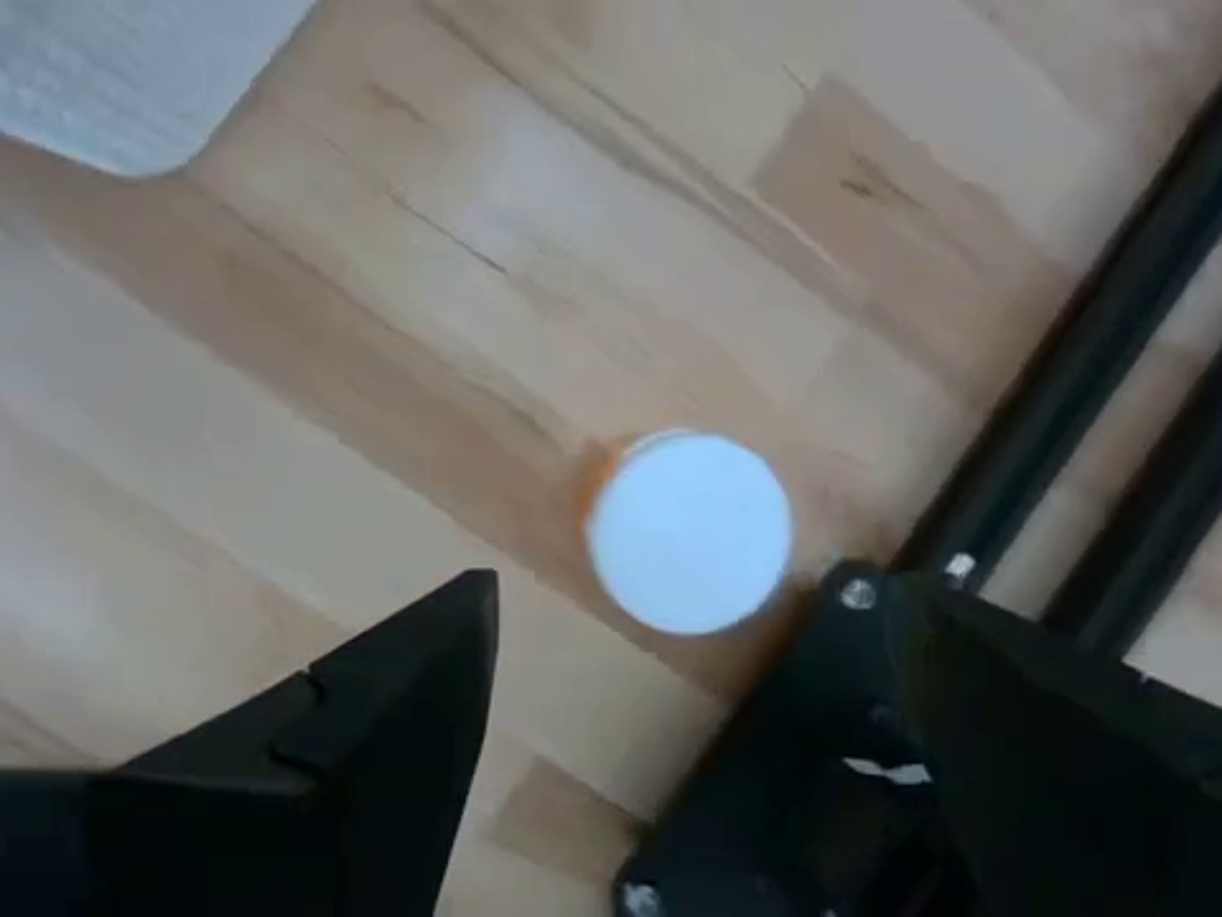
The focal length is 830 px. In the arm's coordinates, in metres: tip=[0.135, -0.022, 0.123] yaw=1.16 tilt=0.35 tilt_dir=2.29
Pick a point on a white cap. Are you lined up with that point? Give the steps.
White cap: at (693, 508)
Where the gripper would land: (614, 533)
Gap right in the image ≈ 0.018 m
Gap up in the image ≈ 0.006 m
Image right, in the arm's axes = (cos(yaw), sin(yaw)) = (cos(1.16), sin(1.16)) = (0.399, 0.917)
Image up, in the arm's axes = (-sin(yaw), cos(yaw)) = (-0.917, 0.399)
Move = gap right × image right + gap up × image up = 0.018 × (0.399, 0.917) + 0.006 × (-0.917, 0.399) = (0.002, 0.019) m
Target = tip + move = (0.135, -0.022) + (0.002, 0.019) = (0.137, -0.003) m
Distance to move = √(0.002² + 0.019²) = 0.019 m
Lined up (within 0.02 m)? 0.019 < 0.02, so yes
